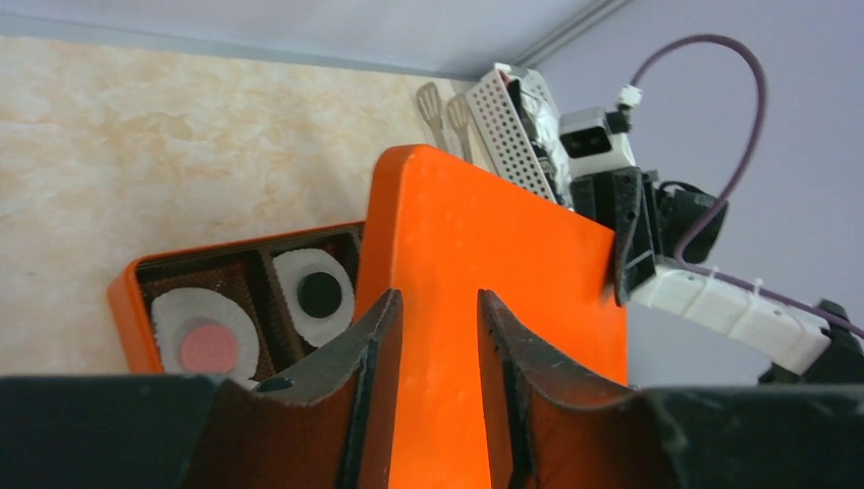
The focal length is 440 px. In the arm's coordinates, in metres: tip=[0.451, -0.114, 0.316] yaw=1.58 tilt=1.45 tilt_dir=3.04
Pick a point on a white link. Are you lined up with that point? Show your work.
White link: pixel (734, 306)
Where the gripper would land, going straight down: (179, 412)
Error right in the image ≈ 0.407 m
Error up in the image ≈ 0.113 m
Image right, in the arm's axes = (cos(yaw), sin(yaw)) = (cos(1.58), sin(1.58)) = (-0.009, 1.000)
Image up, in the arm's axes = (-sin(yaw), cos(yaw)) = (-1.000, -0.009)
Move = error right * image right + error up * image up = 0.407 * (-0.009, 1.000) + 0.113 * (-1.000, -0.009) = (-0.117, 0.406) m
Target = tip + move = (0.451, -0.114) + (-0.117, 0.406) = (0.334, 0.292) m
Distance to move = sqrt((-0.117)^2 + 0.406^2) = 0.423 m
Lined up (within 0.02 m)? 0.423 >= 0.02, so no
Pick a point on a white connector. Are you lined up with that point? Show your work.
White connector: pixel (629, 95)
Where the gripper would land, going straight down: (179, 412)
Error right in the image ≈ 0.211 m
Error up in the image ≈ 0.254 m
Image right, in the arm's axes = (cos(yaw), sin(yaw)) = (cos(1.58), sin(1.58)) = (-0.009, 1.000)
Image up, in the arm's axes = (-sin(yaw), cos(yaw)) = (-1.000, -0.009)
Move = error right * image right + error up * image up = 0.211 * (-0.009, 1.000) + 0.254 * (-1.000, -0.009) = (-0.256, 0.209) m
Target = tip + move = (0.451, -0.114) + (-0.256, 0.209) = (0.195, 0.095) m
Distance to move = sqrt((-0.256)^2 + 0.209^2) = 0.330 m
Lined up (within 0.02 m)? 0.330 >= 0.02, so no
